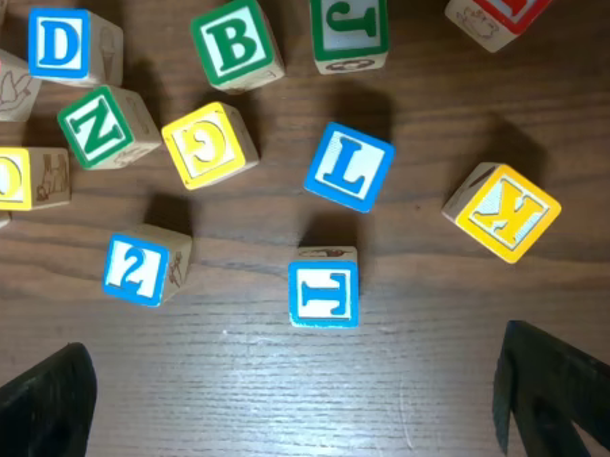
Q1. Tool tip moves 4.2 cm along its heading. Still short of the blue-lettered cube at (x=352, y=161) afterwards? Return a boolean.
A1. true

Q2. What is the remaining forward travel for the fingers to reach the yellow cube at (x=208, y=139)?
A2. 11.3 cm

Q3. With respect to the gripper, is the yellow cube at (x=208, y=139) located on the left or on the right?
A3. left

Q4. Should the arm shift up or down, in the image from its camera, to be aimed at the yellow cube at (x=208, y=139)?
A4. up

Q5. Is it a move to the right to line the TCP up with the blue-lettered cube at (x=352, y=161)? Return a boolean.
A5. true

